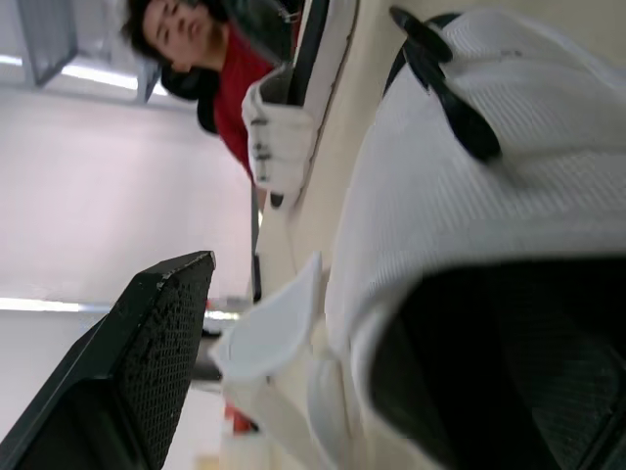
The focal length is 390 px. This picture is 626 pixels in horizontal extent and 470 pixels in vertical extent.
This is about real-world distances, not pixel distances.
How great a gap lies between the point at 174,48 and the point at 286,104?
2.104 feet

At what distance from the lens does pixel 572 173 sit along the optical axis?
6.1 centimetres

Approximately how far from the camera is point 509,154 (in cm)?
6.4

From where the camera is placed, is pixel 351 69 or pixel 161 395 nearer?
pixel 161 395

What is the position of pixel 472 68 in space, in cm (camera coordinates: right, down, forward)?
(3.5, -3.6, 8.4)

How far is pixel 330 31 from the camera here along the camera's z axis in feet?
1.178

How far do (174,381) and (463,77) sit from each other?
3.35 inches

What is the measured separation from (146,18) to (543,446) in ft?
3.576

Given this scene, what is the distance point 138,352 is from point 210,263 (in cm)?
3.4

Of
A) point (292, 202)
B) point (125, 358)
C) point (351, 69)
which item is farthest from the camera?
point (292, 202)

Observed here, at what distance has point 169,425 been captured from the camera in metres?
0.072

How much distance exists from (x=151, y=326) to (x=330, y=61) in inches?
14.31

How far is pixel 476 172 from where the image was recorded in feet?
0.213

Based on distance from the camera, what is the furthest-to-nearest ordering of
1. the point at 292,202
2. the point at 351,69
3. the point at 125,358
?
the point at 292,202 > the point at 351,69 > the point at 125,358

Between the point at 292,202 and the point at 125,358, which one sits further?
the point at 292,202

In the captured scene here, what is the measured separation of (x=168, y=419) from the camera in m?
0.071

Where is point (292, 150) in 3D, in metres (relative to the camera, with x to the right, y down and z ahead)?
(-0.023, -0.094, 0.433)

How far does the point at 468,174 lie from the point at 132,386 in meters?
0.065

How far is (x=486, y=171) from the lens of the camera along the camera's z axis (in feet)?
0.210

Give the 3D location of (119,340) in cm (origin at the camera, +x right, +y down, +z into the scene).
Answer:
(-3.0, 1.7, 6.0)

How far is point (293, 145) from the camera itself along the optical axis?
429mm

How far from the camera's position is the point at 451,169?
69mm
